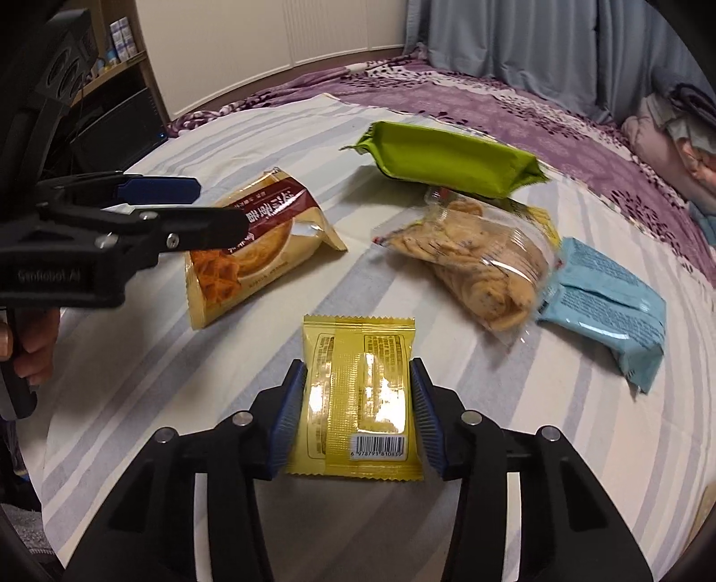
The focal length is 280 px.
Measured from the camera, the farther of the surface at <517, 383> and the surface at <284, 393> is the surface at <517, 383>.
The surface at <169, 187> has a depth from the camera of 138 millimeters.
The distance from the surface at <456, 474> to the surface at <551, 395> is 87 millimeters.
